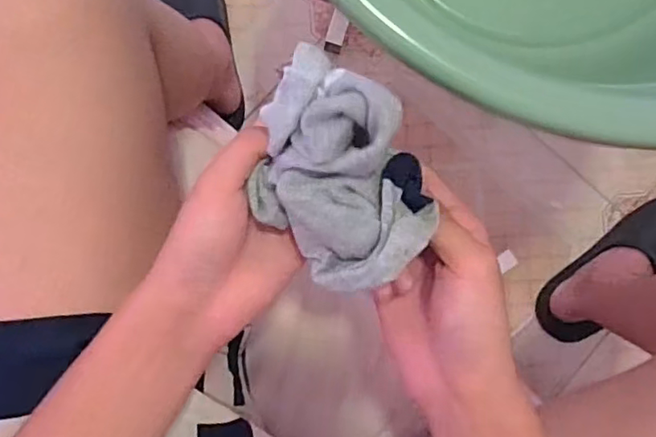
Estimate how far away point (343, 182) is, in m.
0.26
